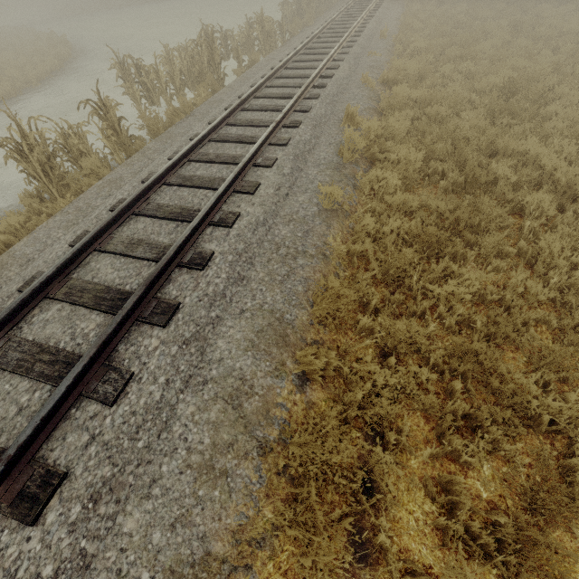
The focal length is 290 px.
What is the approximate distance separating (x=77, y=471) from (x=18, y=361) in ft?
5.43

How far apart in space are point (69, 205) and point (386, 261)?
6410 mm

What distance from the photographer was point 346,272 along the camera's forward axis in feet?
15.3

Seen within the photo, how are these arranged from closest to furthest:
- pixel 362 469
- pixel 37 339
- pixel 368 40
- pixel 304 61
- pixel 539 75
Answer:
pixel 362 469
pixel 37 339
pixel 539 75
pixel 304 61
pixel 368 40

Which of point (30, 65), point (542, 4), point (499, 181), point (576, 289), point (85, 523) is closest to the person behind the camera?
point (85, 523)

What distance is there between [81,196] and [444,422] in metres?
7.62

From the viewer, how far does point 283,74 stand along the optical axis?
32.8 feet

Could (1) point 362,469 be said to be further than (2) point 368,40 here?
No

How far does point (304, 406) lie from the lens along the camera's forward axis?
330 cm

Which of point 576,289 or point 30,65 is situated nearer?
point 576,289

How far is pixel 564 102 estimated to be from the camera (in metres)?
7.74

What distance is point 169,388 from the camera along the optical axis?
3162 millimetres

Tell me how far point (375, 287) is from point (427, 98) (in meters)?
6.83

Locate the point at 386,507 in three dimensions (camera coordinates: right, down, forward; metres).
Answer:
(0.96, 2.15, 2.86)

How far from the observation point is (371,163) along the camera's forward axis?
677cm

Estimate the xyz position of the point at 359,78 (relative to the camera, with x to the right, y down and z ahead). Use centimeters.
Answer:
(237, -713, 977)

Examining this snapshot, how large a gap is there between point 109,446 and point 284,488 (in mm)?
1729

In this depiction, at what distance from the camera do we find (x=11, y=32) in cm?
2666

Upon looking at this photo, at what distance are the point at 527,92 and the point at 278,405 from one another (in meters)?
11.5

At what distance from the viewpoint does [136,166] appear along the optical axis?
6855 millimetres

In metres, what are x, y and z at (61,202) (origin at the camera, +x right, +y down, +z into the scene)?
(-4.79, -1.83, 6.07)

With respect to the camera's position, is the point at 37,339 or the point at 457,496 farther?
the point at 37,339

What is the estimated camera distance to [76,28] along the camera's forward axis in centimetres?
2912
